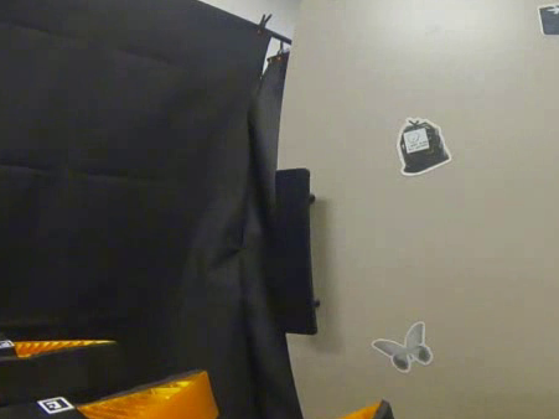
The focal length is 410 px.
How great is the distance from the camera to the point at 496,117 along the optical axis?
0.28m

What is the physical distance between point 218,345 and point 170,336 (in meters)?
0.12

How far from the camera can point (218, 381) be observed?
0.84m

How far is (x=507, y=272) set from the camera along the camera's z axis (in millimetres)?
263

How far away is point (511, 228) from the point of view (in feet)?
0.87

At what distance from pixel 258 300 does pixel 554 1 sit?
76.8cm

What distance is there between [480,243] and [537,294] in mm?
66

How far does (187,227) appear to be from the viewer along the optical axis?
0.91 metres

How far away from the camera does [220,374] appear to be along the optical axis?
84.4cm

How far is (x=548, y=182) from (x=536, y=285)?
0.10m

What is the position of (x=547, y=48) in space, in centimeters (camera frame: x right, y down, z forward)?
(20.9, -16.6, 25.7)

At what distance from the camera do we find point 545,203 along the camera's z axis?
0.820 ft

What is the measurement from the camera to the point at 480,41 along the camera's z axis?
0.962 feet

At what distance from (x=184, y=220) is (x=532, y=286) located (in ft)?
2.57

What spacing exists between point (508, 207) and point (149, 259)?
0.75 m

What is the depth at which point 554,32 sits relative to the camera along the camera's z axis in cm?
25.4

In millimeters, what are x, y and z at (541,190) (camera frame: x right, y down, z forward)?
(197, -19, 253)

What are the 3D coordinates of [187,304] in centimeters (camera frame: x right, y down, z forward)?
(-22.6, 22.4, 86.7)
